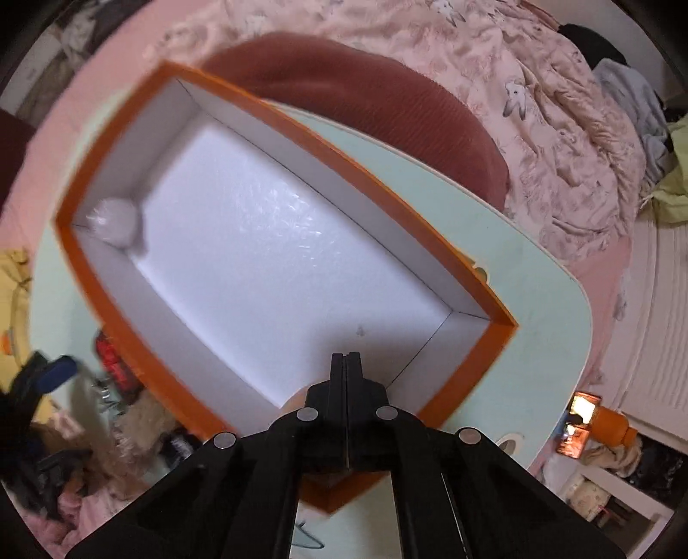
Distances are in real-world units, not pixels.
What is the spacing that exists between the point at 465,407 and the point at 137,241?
272 millimetres

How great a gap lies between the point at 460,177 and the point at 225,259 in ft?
0.559

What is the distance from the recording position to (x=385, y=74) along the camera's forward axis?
150 millimetres

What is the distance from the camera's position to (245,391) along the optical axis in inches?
5.85

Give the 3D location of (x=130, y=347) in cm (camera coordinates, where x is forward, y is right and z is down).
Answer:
(10.2, -11.0, 2.8)

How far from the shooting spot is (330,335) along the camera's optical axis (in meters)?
0.157

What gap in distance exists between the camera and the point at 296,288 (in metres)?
0.156

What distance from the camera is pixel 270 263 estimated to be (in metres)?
0.155

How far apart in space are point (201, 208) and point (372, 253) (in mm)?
118

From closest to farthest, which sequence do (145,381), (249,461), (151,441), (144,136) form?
1. (249,461)
2. (145,381)
3. (144,136)
4. (151,441)

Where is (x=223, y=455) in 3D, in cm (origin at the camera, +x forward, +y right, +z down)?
(5.7, -3.3, 4.5)

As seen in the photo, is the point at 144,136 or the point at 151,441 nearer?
the point at 144,136

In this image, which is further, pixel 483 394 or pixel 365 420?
pixel 483 394

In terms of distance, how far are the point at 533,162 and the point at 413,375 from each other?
345 millimetres

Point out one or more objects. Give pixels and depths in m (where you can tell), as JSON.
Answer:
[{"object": "tan fluffy ball", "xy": [295, 400], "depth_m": 0.158}, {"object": "white ball", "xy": [114, 222]}, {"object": "box", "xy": [495, 327], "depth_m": 0.111}]

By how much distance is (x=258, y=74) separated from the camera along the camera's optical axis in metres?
0.157

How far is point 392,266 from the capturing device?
15.6 cm

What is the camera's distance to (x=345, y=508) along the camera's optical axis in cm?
16.3
